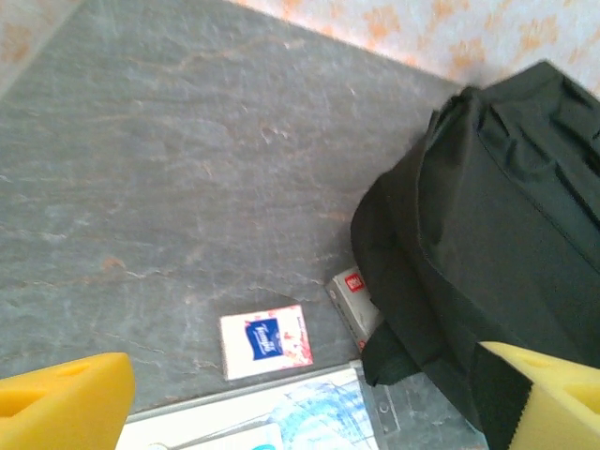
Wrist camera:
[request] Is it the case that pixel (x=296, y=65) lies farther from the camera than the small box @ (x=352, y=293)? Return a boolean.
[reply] True
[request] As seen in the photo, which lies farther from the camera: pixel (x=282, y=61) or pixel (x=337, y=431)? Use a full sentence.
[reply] When pixel (x=282, y=61) and pixel (x=337, y=431) are compared by camera distance, the farther is pixel (x=282, y=61).
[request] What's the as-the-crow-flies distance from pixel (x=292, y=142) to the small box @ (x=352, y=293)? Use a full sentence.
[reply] The Euclidean distance from pixel (x=292, y=142) to the small box @ (x=352, y=293) measures 207 millimetres.
